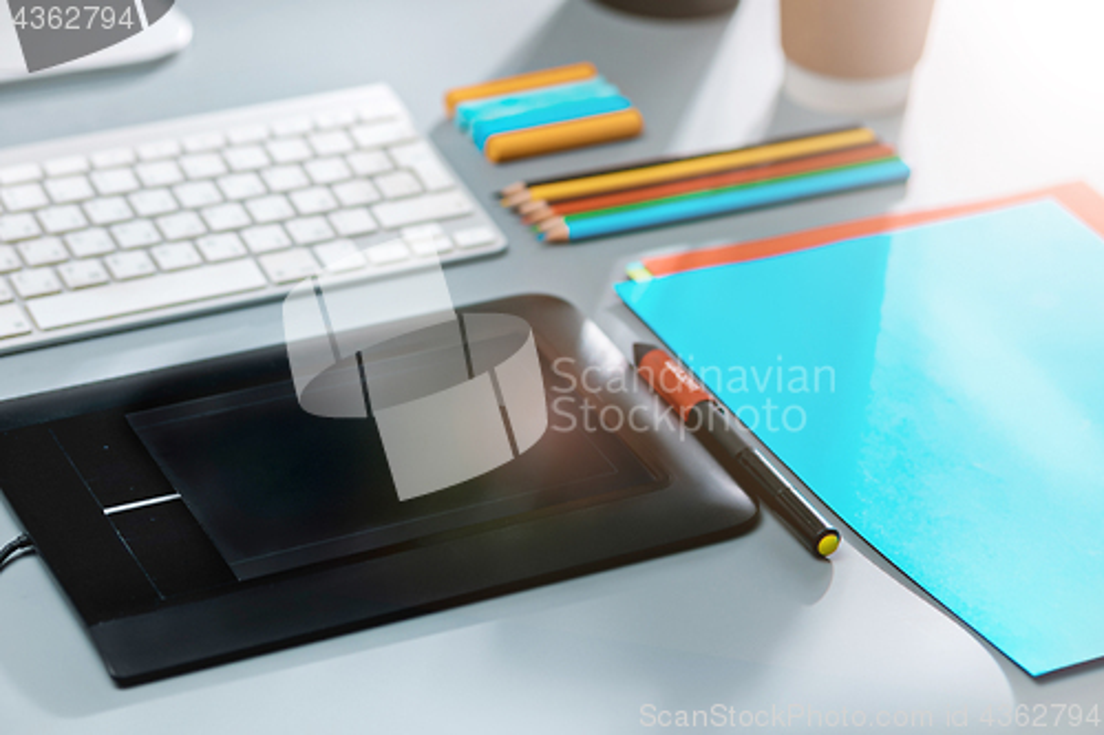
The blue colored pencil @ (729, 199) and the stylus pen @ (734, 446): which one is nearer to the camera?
stylus pen

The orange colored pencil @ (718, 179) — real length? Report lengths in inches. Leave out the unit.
6.3

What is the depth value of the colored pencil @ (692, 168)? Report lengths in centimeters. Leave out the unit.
78.5

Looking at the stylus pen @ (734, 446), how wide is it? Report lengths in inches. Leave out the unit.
0.5

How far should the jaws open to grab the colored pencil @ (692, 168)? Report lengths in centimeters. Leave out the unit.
0.6

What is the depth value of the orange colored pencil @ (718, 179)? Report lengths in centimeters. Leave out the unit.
78.1

